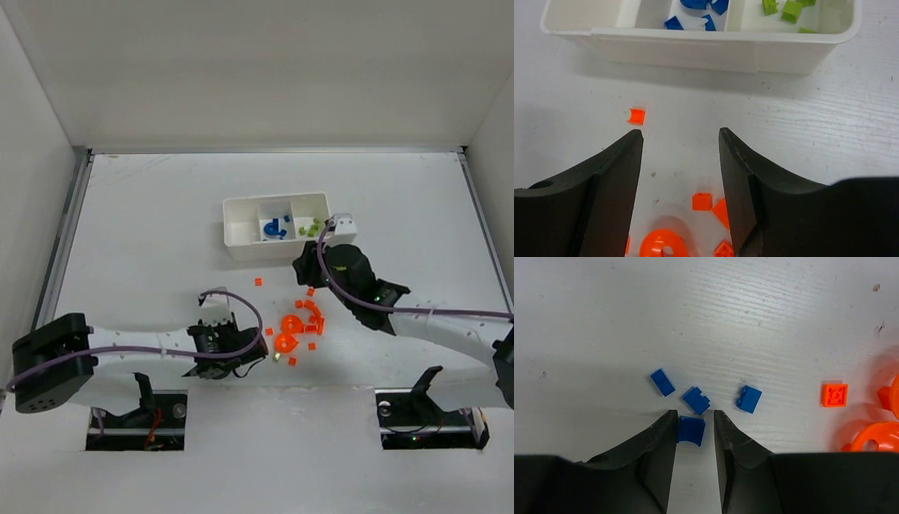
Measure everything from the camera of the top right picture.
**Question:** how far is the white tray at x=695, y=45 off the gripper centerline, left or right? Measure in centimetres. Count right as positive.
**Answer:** 1.0

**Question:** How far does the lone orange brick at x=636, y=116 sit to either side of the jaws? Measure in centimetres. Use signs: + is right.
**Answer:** -5.3

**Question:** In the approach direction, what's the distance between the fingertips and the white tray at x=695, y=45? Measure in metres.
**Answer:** 0.090

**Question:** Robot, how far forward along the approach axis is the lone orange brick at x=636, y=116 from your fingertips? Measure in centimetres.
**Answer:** 9.4

